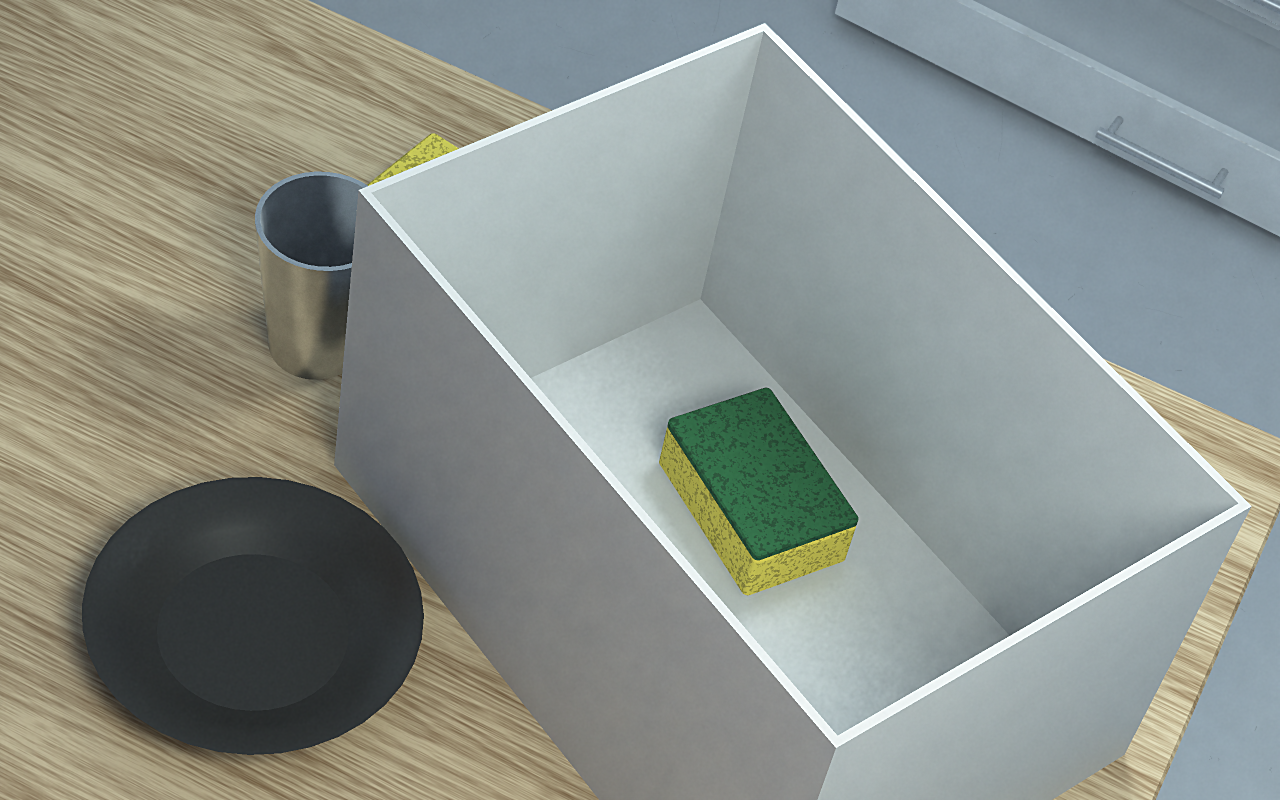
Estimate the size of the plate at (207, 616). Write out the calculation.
Actual size ≈ 17.6 cm
Opposite edges: (82, 616), (423, 616)
Apparent size = 423 − 82 = 341 px
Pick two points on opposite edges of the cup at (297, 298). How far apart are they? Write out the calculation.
Actual size ≈ 11.7 cm
Opposite edges: (288, 372), (315, 172)
Apparent size = √((315 − 288)² + (372 − 172)²) = 202 px
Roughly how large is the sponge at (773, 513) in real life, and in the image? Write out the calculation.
Actual size ≈ 11.0 cm
Opposite edges: (705, 407), (811, 572)
Apparent size = √((811 − 705)² + (572 − 407)²) = 196 px
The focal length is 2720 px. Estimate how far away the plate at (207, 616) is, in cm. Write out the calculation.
Depth = focal length × actual size / apparent size = 2720 × 17.6 / 341 = 140.4 cm
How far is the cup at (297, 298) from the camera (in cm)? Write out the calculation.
Depth = focal length × actual size / apparent size = 2720 × 11.7 / 202 = 157.5 cm
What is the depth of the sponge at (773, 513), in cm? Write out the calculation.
Depth = focal length × actual size / apparent size = 2720 × 11.0 / 196 = 152.7 cm
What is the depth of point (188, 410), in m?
1.522
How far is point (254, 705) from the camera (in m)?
1.399
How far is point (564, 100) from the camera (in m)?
2.607
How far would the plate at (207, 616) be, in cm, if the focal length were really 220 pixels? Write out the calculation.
Depth = focal length × actual size / apparent size = 220 × 17.6 / 341 = 11.4 cm
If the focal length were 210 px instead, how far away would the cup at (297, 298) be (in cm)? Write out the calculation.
Depth = focal length × actual size / apparent size = 210 × 11.7 / 202 = 12.2 cm
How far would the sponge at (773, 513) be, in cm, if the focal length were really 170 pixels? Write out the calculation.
Depth = focal length × actual size / apparent size = 170 × 11.0 / 196 = 9.5 cm
